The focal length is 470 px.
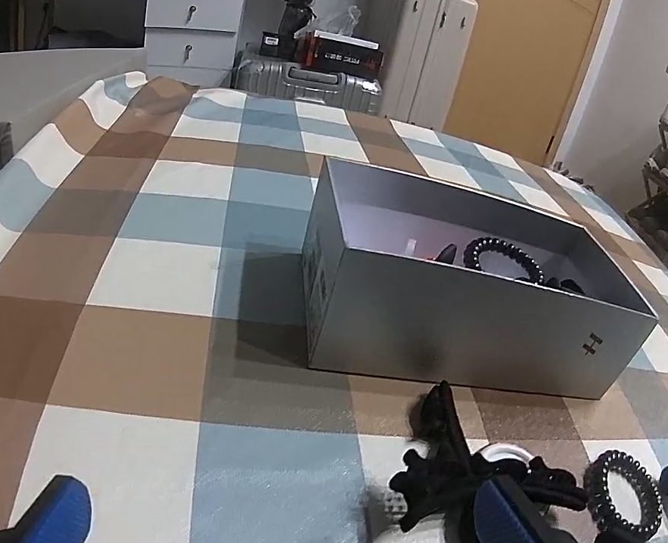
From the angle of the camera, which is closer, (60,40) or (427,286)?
(427,286)

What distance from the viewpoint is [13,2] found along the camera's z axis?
1.309 meters

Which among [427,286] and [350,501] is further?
[427,286]

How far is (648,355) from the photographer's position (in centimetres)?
30.3

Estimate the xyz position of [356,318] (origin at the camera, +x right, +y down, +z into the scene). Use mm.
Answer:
(9, 19, 188)

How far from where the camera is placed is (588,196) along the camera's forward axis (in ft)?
2.070

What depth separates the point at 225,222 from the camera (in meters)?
0.292

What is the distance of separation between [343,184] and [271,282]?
67 mm

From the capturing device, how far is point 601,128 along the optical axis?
82.84 inches

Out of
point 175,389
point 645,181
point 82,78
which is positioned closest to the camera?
point 175,389

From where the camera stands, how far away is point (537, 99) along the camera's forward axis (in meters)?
2.223

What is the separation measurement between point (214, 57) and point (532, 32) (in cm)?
157.5

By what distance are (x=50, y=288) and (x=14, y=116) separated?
179 millimetres

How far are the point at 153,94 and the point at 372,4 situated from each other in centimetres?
170.6

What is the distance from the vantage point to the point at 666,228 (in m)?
1.453

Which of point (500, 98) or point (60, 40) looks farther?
point (500, 98)

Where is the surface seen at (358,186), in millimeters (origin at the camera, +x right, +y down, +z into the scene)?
(14, -48, 257)

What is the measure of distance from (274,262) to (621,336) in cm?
19.7

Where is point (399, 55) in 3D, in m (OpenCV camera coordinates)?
(0.250, -0.794, 1.565)

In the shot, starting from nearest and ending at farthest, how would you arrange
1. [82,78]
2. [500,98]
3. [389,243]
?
[389,243] < [82,78] < [500,98]

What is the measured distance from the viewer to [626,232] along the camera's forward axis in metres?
0.555

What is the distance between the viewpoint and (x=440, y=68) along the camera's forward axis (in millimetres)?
1611

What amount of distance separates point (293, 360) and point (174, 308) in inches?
2.51
